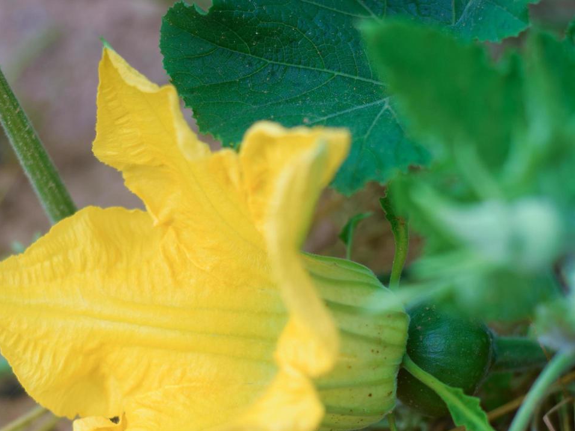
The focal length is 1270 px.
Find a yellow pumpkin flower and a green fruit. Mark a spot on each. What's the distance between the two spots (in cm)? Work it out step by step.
Yellow pumpkin flower: at (186, 324), depth: about 35.8 cm
Green fruit: at (444, 357), depth: about 36.5 cm
Difference across the image: about 7.4 cm
Depth difference = 36.5 - 35.8 = 0.7 cm
Distance = sqrt(difference across the image^2 + depth difference^2) = sqrt(7.4^2 + 0.7^2) = 7.4 cm
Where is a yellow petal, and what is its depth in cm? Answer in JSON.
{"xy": [120, 315], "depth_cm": 36.1}
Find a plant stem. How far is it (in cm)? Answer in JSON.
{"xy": [22, 136], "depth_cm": 40.3}
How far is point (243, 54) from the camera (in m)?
0.391
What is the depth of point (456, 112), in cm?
27.3
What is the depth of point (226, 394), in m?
0.350
